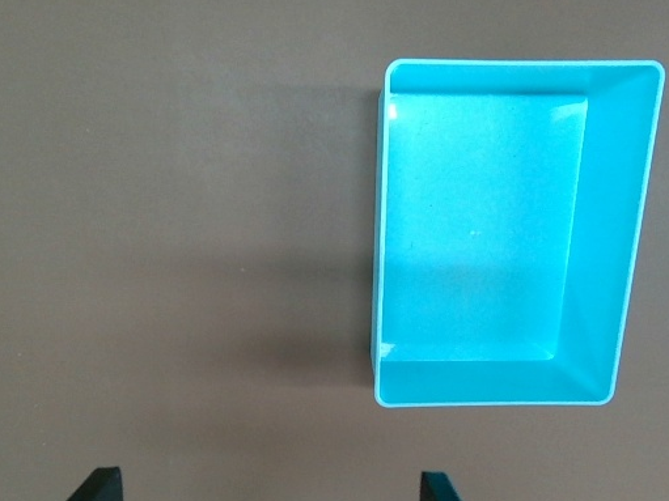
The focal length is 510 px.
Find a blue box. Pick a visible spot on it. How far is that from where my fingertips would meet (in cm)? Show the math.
Where the fingertips would meet: at (276, 484), depth ~ 16.4 cm
Blue box: at (513, 161), depth ~ 54.7 cm
Forward = object depth - fingertip depth = 54.7 - 16.4 = 38.3 cm
Right of the fingertips ~ 23.2 cm
Down from the fingertips ~ -21.1 cm
Total distance = sqrt(forward**2 + right**2 + down**2) = sqrt(38.3**2 + 23.2**2 + (-21.1)**2) = 49.5 cm
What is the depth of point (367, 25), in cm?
51.6
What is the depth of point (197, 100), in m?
0.53
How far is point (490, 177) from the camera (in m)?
0.55
